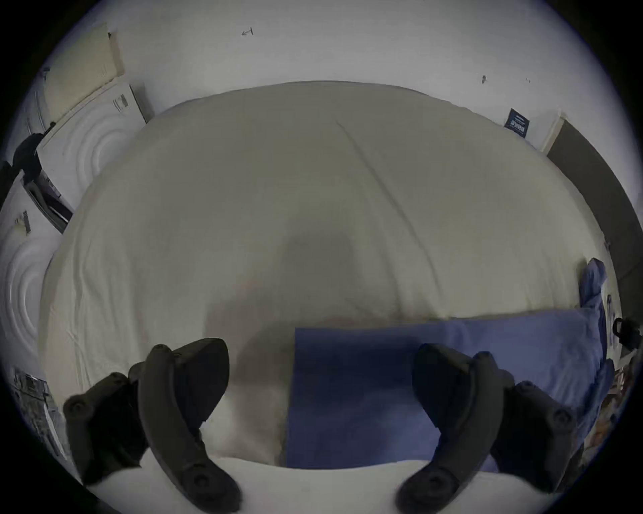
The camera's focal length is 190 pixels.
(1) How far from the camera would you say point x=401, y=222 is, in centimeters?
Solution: It's 14.3 centimeters away.
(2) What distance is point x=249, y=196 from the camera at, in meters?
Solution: I'd say 0.158 meters.
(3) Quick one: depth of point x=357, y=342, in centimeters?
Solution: Close to 9.9 centimeters.
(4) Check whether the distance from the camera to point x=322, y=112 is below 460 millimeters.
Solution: Yes.
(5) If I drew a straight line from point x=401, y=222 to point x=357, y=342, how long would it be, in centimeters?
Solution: About 9.9 centimeters.
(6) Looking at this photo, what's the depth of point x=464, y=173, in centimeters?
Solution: Looks like 18.8 centimeters.
